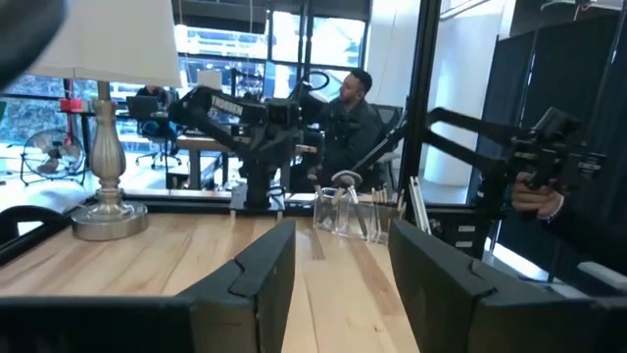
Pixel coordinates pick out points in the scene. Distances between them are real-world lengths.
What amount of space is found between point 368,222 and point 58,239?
1.898 ft

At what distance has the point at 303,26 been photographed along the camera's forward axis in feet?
11.850

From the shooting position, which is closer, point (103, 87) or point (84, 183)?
point (103, 87)

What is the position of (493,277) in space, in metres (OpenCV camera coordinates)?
(0.037, 0.020, 0.066)

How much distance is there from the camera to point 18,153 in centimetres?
348.3

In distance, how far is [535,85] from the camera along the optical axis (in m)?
2.239

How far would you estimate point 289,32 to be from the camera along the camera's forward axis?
11.860 feet

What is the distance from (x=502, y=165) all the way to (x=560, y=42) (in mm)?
1917

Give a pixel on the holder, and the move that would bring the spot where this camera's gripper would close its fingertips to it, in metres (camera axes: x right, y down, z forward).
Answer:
[339, 211], offset (0.040, 0.048, 0.566)

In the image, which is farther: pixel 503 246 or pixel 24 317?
pixel 503 246

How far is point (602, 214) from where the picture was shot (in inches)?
73.27

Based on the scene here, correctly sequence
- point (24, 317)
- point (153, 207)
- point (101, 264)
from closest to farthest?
1. point (24, 317)
2. point (101, 264)
3. point (153, 207)

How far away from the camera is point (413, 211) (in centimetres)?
74.9

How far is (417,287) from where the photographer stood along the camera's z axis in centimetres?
8.4

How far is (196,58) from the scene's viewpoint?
3752mm

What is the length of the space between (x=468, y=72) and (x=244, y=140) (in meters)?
3.522

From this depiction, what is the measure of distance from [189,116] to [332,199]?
392mm

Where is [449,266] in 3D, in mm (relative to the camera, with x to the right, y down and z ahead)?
(30, 19, 71)
